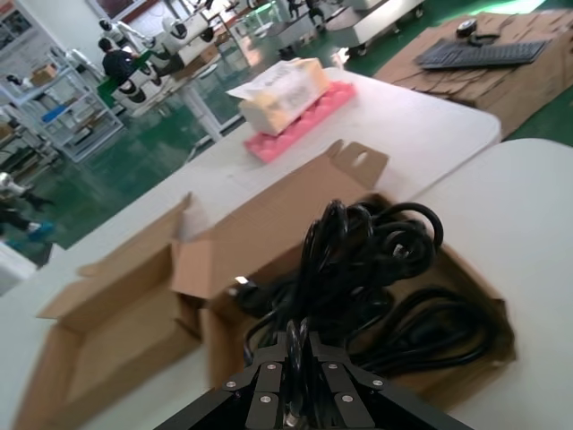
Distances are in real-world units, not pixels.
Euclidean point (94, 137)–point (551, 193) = 651.4 centimetres
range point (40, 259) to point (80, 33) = 518.8 centimetres
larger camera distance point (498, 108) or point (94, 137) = Point (94, 137)
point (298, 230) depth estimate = 42.3 centimetres
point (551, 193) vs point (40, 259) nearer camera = Point (551, 193)
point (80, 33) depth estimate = 585.2 centimetres
